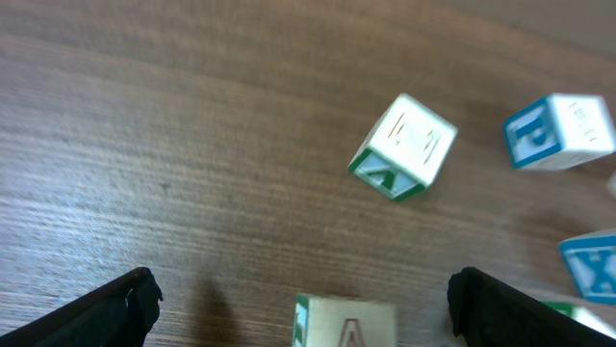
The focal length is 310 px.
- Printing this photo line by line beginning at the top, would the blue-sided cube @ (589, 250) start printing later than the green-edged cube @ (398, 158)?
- yes
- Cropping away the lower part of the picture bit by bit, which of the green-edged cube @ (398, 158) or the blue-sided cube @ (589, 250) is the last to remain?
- the green-edged cube
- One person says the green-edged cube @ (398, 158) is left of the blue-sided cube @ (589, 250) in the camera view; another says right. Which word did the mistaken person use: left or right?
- right
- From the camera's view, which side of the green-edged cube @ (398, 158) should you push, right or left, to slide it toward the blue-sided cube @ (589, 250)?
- left
